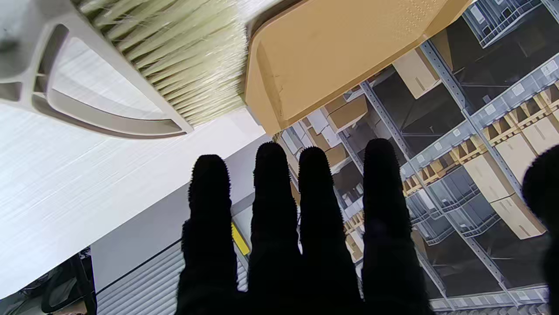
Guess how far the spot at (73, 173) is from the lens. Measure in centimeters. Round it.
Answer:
21 centimeters
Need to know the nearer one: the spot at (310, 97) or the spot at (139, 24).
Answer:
the spot at (139, 24)
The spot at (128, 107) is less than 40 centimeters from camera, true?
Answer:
yes
